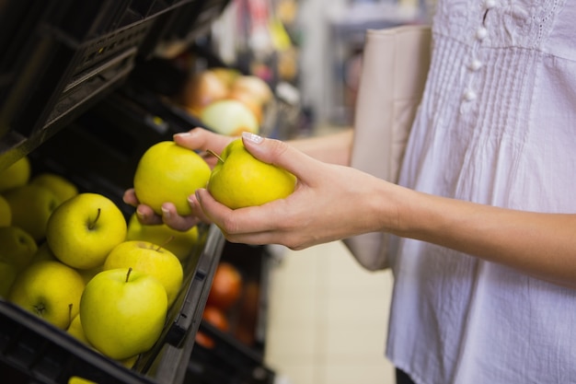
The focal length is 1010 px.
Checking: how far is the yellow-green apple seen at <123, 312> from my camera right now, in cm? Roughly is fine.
Its depth is about 84 centimeters.

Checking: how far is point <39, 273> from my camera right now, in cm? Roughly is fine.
Its depth is about 90 centimeters.

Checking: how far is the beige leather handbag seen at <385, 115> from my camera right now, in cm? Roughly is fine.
Its depth is about 110 centimeters.

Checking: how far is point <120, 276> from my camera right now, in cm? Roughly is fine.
Its depth is about 86 centimeters.

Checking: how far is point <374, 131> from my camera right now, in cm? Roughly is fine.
Its depth is about 111 centimeters.

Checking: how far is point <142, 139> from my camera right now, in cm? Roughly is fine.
Its depth is about 124 centimeters.

